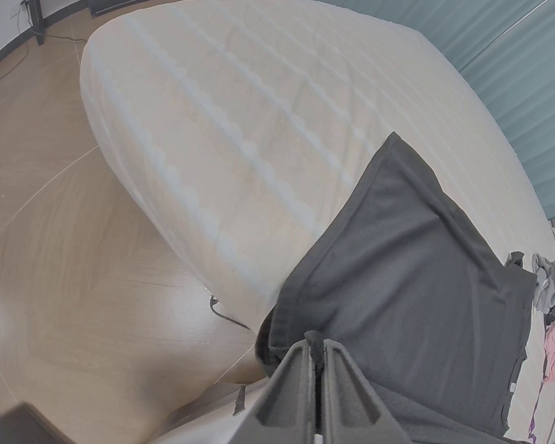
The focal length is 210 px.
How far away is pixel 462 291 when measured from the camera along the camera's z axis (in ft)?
0.762

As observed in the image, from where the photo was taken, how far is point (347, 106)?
28.5cm

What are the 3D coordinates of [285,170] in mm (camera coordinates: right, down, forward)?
(7, -53, 219)

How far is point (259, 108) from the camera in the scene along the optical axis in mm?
237

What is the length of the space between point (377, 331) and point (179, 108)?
31.3cm

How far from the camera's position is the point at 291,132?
0.238 metres

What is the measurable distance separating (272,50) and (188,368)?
2.298 feet

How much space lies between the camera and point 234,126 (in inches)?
8.65

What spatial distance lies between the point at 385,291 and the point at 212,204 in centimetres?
19.5

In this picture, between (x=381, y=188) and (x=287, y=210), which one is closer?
(x=287, y=210)

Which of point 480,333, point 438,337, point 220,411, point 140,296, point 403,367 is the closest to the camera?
point 403,367

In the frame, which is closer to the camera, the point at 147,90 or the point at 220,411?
the point at 147,90

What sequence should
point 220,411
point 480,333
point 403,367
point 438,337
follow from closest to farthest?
point 403,367
point 438,337
point 480,333
point 220,411

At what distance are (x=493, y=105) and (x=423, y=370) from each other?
1.676m

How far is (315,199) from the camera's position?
0.714 feet

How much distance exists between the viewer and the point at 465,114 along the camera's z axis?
494mm

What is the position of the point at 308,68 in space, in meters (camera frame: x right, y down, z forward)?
(0.039, -0.243, 0.294)

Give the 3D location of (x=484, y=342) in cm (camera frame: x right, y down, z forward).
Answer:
(33.9, 20.3, 21.3)

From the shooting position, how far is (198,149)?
0.668 feet

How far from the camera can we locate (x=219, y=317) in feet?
1.752

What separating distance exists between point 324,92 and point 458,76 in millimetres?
1096

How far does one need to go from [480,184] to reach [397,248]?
387mm

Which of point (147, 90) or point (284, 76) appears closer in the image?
point (147, 90)
